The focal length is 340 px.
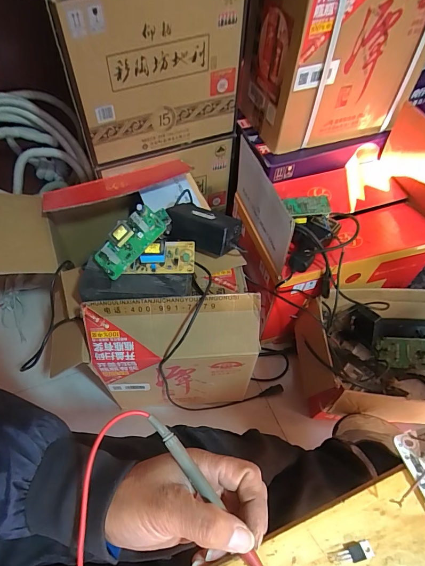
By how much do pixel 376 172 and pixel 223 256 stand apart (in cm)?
48.5

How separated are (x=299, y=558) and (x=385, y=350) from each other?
76.6cm

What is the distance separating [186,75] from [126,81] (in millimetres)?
136

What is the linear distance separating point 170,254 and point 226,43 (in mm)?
500

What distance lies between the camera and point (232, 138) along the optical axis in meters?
1.009

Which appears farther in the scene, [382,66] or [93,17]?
[382,66]

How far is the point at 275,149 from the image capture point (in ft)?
3.033

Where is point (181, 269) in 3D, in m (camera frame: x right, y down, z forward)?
(-0.059, -0.014, 0.603)

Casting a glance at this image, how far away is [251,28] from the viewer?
2.963ft

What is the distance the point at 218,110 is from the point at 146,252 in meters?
0.510

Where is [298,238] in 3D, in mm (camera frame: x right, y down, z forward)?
(175, -79, 782)

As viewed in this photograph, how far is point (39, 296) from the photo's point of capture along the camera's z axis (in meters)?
0.989

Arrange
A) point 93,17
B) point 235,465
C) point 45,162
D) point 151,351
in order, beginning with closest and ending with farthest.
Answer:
point 235,465 < point 151,351 < point 93,17 < point 45,162

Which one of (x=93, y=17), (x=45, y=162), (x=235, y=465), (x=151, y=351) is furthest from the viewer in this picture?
(x=45, y=162)

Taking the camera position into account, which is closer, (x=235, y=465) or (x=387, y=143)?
(x=235, y=465)

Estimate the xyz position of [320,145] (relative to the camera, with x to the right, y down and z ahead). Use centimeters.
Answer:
(24.8, -31.0, 94.1)

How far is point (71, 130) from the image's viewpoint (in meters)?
1.107

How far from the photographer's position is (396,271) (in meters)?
0.854

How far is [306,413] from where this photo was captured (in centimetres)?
81.9

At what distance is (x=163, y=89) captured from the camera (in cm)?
84.6

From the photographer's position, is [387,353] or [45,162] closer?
[387,353]

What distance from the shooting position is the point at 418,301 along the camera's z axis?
83.8cm

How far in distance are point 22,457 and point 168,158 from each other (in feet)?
2.834
